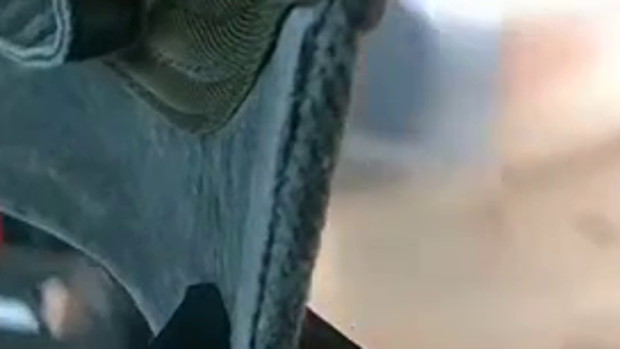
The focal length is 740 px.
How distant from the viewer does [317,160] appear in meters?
0.069

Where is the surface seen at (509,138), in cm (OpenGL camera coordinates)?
(11.8, 2.2, -47.9)

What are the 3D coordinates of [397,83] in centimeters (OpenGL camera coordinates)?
(6.0, 6.5, -55.3)

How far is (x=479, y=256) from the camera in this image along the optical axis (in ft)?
1.546

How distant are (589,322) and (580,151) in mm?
94

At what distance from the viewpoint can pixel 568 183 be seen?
1.405 feet

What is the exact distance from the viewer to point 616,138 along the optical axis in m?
0.411

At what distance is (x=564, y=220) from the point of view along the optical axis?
425 millimetres

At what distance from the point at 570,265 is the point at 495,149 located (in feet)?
0.326

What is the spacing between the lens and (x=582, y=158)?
0.426 meters

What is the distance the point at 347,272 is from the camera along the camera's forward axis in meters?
0.595

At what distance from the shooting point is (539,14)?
48.5 centimetres

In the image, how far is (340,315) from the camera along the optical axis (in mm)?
584

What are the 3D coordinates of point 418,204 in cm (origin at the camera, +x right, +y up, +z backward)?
(7.3, -2.1, -54.0)
